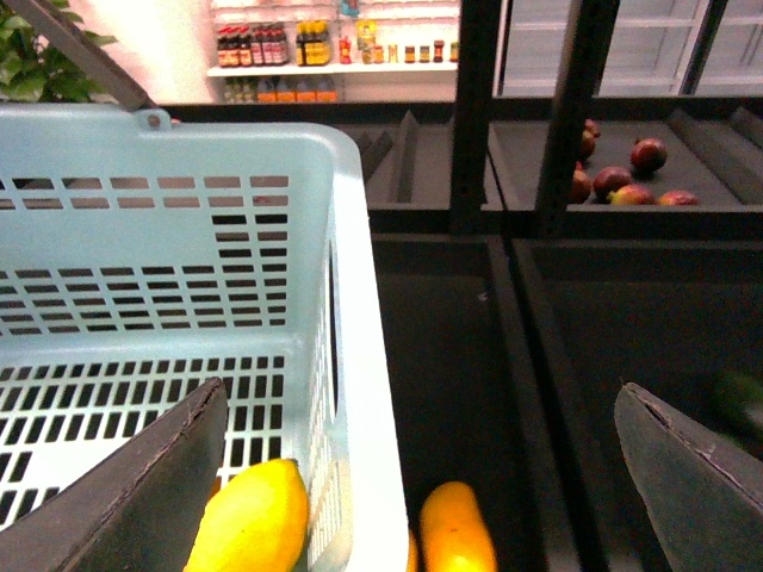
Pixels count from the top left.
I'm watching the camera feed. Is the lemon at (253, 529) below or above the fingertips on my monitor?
Below
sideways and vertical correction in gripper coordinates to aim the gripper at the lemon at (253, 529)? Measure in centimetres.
Left: 7.7 centimetres, then down: 16.7 centimetres
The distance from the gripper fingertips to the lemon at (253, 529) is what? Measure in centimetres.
Roughly 20.0 centimetres
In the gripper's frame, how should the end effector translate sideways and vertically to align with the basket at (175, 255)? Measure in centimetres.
Left: 15.8 centimetres, then down: 7.9 centimetres
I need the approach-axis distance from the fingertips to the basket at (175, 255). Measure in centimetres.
Roughly 23.3 centimetres
